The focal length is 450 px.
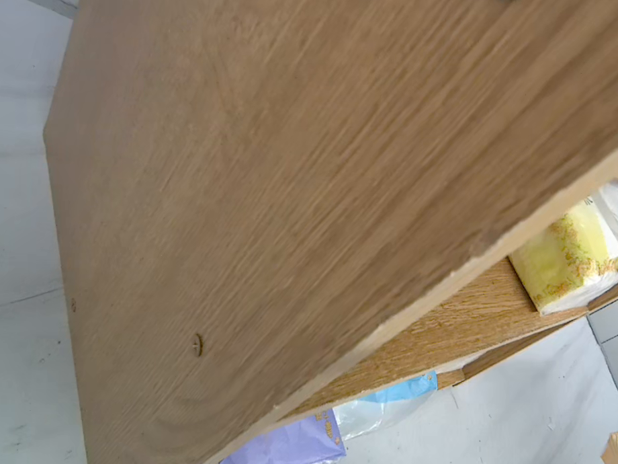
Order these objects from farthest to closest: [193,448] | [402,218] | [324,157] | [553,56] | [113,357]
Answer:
[113,357] > [193,448] > [324,157] > [402,218] > [553,56]

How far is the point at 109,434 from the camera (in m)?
0.232

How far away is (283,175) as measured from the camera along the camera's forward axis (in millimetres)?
121

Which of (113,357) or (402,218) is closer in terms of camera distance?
(402,218)

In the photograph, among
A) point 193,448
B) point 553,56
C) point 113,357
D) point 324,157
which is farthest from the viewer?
point 113,357

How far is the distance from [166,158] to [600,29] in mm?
155

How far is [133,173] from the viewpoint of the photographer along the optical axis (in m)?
0.208

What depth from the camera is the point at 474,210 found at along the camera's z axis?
0.242 feet

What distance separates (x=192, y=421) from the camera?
0.532ft

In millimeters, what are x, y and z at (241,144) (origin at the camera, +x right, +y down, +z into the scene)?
(-18, -24, 140)

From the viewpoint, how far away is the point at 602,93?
0.187 ft

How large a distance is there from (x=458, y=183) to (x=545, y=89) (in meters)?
0.021

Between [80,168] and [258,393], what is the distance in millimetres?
185

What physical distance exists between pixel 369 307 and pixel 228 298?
0.062 meters

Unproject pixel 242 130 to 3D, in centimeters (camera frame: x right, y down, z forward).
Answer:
(-1.8, -2.8, 13.9)

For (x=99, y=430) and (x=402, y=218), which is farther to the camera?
(x=99, y=430)

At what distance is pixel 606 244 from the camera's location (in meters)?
0.253

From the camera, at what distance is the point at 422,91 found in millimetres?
84

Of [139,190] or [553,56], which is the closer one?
[553,56]

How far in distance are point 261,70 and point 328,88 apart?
3.1cm

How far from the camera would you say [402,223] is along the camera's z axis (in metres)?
0.087

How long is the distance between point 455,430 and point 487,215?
0.348 m

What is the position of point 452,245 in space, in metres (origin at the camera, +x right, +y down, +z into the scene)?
(0.026, 0.002, 0.078)
